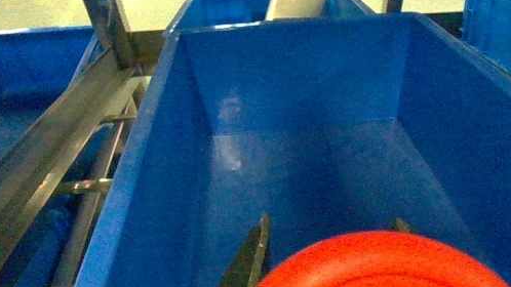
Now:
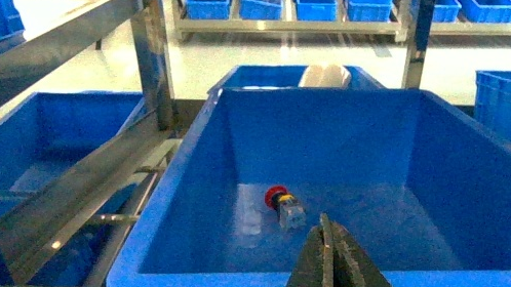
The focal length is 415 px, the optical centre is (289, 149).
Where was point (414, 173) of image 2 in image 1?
[404, 108]
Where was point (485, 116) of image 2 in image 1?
[476, 23]
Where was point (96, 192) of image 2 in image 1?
[56, 157]
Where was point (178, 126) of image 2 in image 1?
[140, 62]
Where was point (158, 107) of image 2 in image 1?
[114, 43]
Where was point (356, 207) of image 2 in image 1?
[344, 153]
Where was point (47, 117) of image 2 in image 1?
out of view
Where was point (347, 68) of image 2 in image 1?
out of view
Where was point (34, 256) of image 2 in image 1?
out of view
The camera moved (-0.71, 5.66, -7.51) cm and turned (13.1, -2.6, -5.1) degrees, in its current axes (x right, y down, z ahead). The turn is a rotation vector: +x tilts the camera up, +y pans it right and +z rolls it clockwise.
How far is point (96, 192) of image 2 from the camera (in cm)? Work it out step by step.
Match in image 1: (56, 157)
Lens distortion: small
Without the rotation = (56, 157) rotated by (-13.1, 2.6, 5.1) degrees = (71, 232)
Shift in y = 232 - 192 = 40 px
Pixels from centre = 232 - 149 = 83 px
Depth = (focal length * move down - pixels from centre * move ahead) / shift = (415 * 5.66 - 83 * (-7.51)) / 40 = (2348.9 - (-623.33)) / 40 = 2972.23 / 40 = 74.3 cm
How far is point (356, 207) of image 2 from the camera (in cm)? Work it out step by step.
Match in image 1: (344, 153)
Lens distortion: small
Without the rotation = (344, 153) rotated by (-13.1, 2.6, 5.1) degrees = (360, 256)
Shift in y = 256 - 207 = 49 px
Pixels from centre = 256 - 149 = 107 px
Depth = (focal length * move down - pixels from centre * move ahead) / shift = (415 * 5.66 - 107 * (-7.51)) / 49 = (2348.9 - (-803.57)) / 49 = 3152.47 / 49 = 64.3 cm
